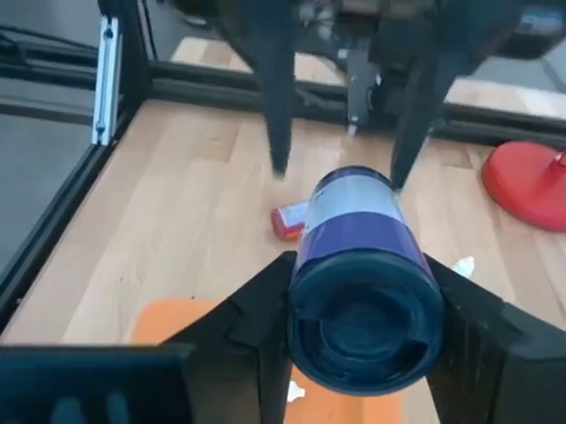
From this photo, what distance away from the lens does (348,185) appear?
120 millimetres

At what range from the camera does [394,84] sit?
0.504 metres

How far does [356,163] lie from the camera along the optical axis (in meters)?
0.501

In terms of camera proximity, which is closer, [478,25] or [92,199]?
[478,25]

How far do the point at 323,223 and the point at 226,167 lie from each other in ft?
1.287

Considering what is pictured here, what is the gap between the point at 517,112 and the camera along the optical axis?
0.586m

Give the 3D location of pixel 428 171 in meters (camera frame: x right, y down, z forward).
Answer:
(0.197, -0.055, 0.501)

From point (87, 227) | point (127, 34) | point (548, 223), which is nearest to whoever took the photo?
point (87, 227)

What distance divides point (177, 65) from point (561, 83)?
2834mm

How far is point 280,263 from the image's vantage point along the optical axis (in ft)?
0.315

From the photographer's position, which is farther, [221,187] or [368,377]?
[221,187]

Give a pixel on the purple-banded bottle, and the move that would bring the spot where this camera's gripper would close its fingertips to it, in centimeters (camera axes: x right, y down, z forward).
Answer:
(360, 254), offset (-0.4, -0.9, -3.0)

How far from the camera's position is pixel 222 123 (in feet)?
1.758

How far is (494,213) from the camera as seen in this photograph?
45.9 cm

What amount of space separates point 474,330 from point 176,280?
1.117 feet

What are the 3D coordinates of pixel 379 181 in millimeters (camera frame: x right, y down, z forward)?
(32, -10, 125)

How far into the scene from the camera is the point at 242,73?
0.579 m

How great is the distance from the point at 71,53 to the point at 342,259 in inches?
25.22
